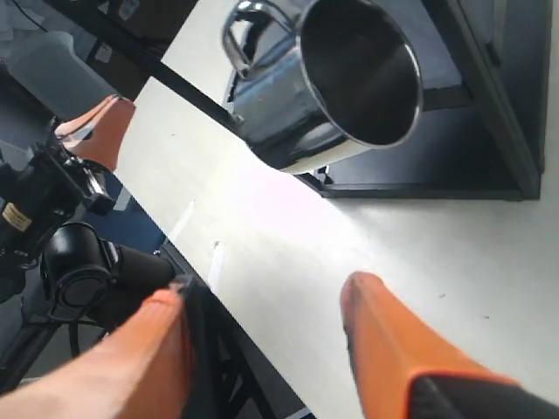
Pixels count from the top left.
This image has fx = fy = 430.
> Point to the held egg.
I can't see the held egg here.
> Locate the rack with one point.
column 489, row 87
